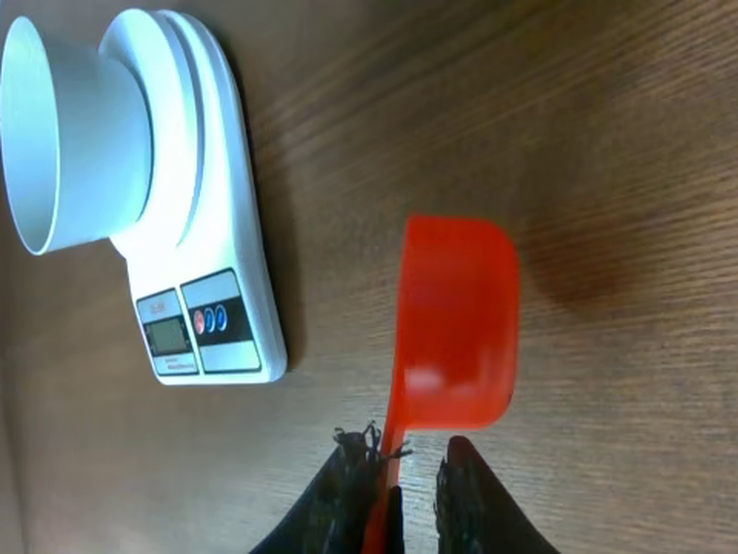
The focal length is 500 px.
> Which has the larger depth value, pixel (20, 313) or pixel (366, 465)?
pixel (20, 313)
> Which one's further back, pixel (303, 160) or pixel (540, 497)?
pixel (303, 160)
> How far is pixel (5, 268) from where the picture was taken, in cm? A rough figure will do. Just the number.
80
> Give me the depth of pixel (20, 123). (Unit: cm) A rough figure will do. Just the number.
32
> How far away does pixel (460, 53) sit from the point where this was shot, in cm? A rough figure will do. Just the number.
18
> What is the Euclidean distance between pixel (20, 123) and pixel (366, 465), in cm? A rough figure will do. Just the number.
34
